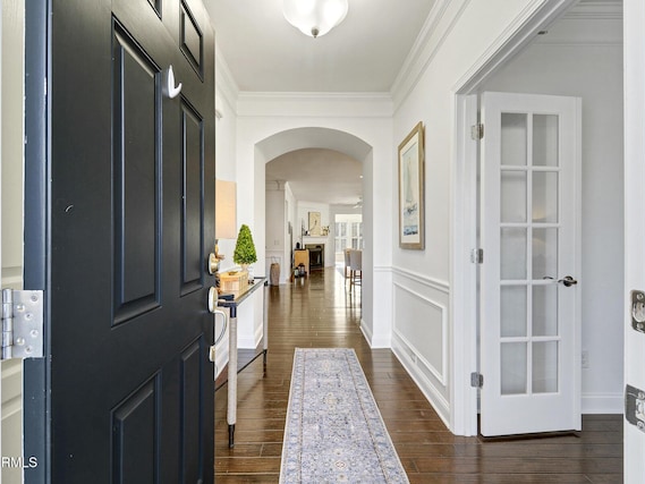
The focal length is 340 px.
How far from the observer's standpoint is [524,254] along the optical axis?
211 centimetres

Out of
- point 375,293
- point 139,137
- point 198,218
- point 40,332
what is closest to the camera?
point 40,332

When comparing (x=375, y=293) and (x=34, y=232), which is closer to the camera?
(x=34, y=232)

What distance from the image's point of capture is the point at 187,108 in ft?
3.51

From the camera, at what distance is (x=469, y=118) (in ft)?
6.76

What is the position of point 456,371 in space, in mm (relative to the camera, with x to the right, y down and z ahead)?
(804, 780, 2064)

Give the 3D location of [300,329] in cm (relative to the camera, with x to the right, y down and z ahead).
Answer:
(-28, 112, 430)

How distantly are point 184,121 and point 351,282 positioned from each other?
21.8 feet

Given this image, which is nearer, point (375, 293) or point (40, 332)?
point (40, 332)

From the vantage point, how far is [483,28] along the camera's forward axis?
174 cm

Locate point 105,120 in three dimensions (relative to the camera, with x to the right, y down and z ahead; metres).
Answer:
(-0.41, -0.23, 0.63)

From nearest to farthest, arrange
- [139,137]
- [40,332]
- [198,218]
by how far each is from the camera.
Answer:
1. [40,332]
2. [139,137]
3. [198,218]

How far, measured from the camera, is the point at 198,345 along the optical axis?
119cm

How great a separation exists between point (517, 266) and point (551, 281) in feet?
0.75

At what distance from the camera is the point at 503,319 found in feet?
6.92

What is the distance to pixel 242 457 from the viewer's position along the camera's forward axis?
1782mm

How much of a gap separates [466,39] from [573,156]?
96 centimetres

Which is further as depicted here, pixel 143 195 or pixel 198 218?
pixel 198 218

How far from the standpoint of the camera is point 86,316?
0.56 meters

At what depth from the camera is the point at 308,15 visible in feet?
6.32

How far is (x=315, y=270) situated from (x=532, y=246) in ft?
34.8

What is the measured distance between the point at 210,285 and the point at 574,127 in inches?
89.9

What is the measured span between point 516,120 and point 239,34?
2035 millimetres
